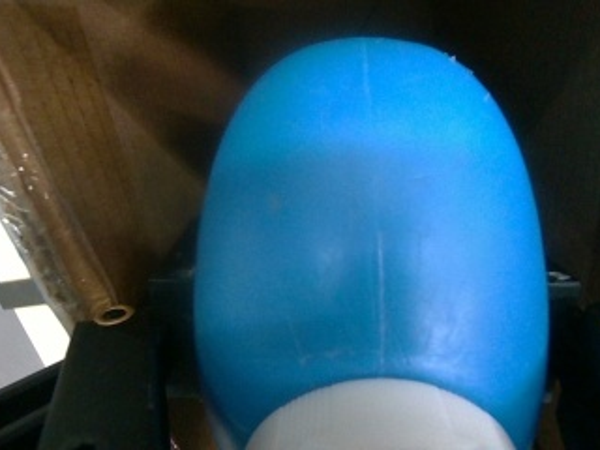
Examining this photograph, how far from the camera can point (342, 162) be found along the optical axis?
0.065 metres

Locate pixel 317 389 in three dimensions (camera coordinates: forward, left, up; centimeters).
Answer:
(6.0, -0.3, -2.4)

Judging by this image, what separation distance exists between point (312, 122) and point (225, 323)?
0.036 meters

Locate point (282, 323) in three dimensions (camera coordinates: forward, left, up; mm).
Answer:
(62, 3, -15)

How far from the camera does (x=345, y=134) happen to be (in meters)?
0.066

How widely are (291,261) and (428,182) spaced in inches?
0.97

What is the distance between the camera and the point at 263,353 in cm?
6.3

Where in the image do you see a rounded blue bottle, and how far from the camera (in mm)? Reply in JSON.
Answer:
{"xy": [374, 233], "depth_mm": 62}

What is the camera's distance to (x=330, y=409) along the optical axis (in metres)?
0.056

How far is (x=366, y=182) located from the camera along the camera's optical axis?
0.064 metres

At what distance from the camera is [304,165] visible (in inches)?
2.58

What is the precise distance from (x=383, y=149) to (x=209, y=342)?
0.140 ft

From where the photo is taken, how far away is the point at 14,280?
0.928ft

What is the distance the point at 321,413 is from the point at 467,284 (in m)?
0.029

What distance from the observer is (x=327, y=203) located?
0.210 ft
